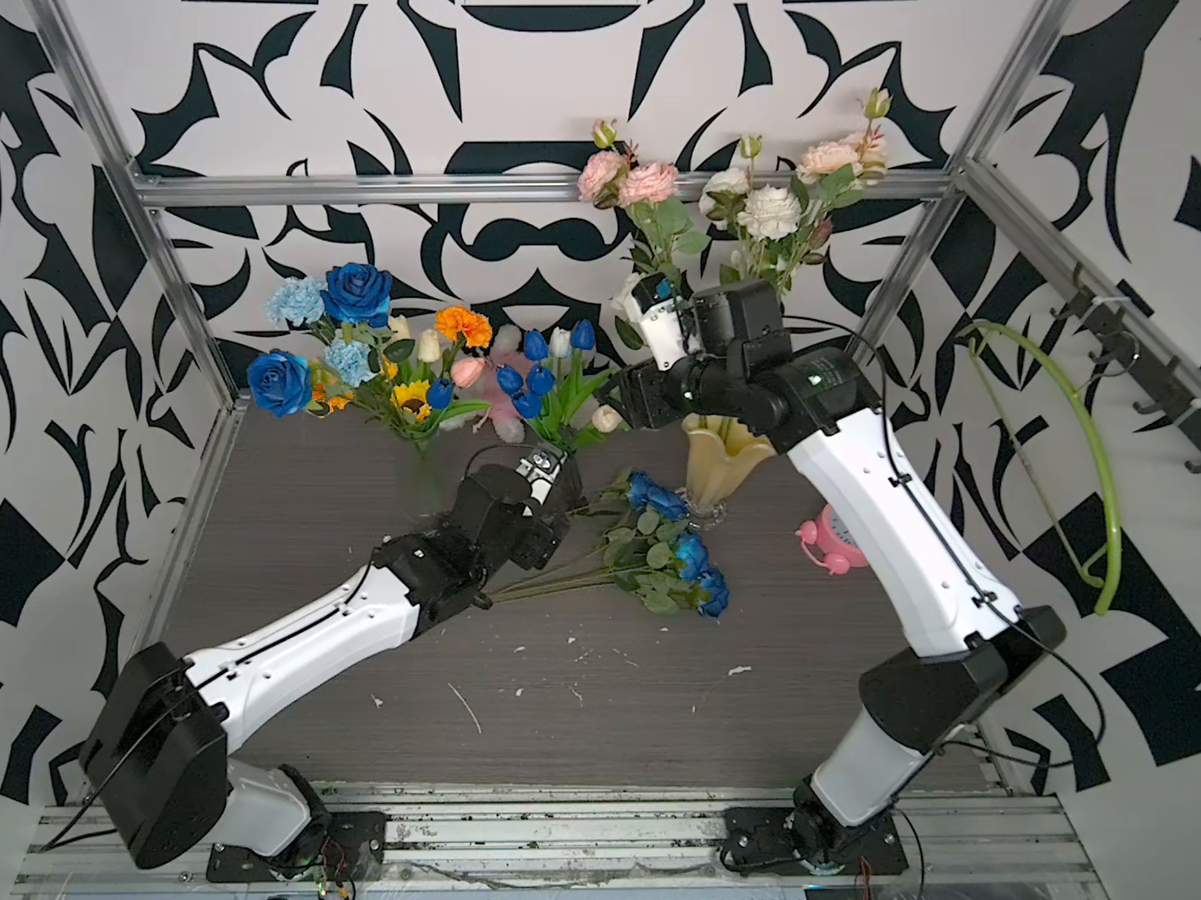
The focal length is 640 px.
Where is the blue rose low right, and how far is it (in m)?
(715, 600), 0.911 m
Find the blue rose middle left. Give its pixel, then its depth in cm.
(642, 492), 102.5 cm
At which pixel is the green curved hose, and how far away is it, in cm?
(1109, 599), 68.4 cm
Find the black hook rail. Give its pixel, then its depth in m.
(1189, 398), 0.604 m
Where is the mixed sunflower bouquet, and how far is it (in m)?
(338, 338), 0.668 m
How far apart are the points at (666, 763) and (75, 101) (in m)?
1.141
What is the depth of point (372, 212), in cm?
99.5
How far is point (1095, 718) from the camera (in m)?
0.440
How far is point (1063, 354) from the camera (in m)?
0.790
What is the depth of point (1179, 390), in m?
0.616
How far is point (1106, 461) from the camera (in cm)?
69.0
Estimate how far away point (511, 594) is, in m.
0.953
